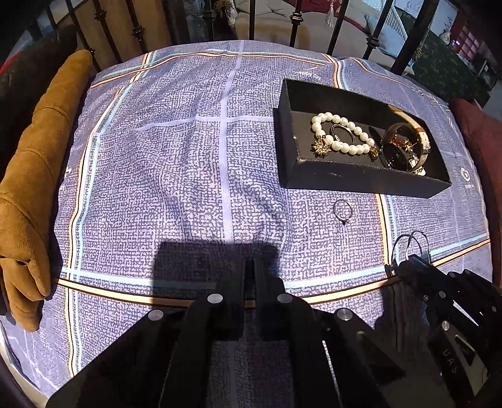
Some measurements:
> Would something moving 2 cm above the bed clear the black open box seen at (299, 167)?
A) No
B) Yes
A
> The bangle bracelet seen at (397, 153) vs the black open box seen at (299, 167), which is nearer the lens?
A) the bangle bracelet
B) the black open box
B
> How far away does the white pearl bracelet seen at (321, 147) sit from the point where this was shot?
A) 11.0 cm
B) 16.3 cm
B
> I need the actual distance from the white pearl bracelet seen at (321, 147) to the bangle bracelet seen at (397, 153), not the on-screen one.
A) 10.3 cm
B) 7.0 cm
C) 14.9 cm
A
